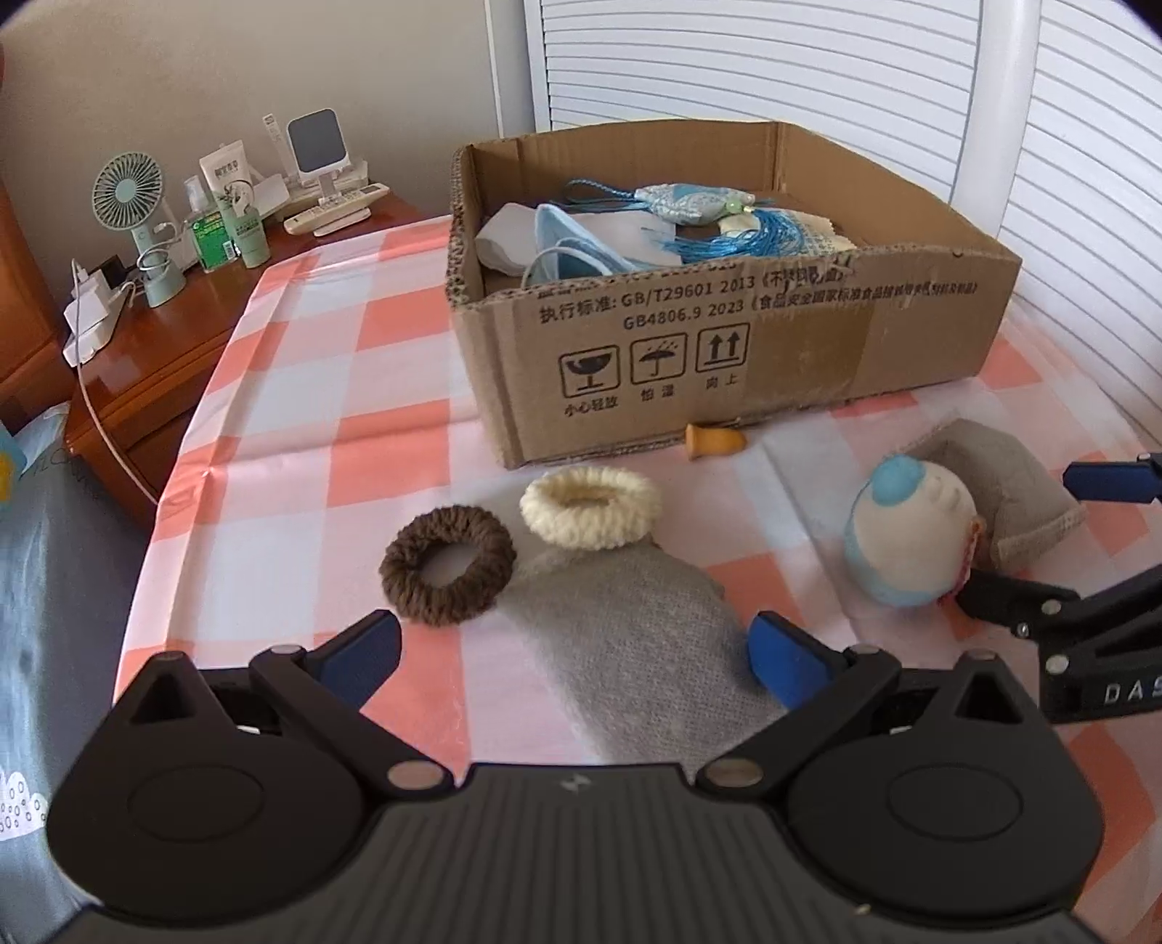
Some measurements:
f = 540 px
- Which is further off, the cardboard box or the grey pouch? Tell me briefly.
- Looks like the cardboard box.
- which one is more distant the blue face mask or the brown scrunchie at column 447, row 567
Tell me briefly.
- My answer is the blue face mask.
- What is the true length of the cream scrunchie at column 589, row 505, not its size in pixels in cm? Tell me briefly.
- About 5 cm, I think.
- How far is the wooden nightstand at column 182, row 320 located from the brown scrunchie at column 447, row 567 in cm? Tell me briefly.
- About 52 cm, straight-line.
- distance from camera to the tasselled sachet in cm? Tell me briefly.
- It's 28 cm away.
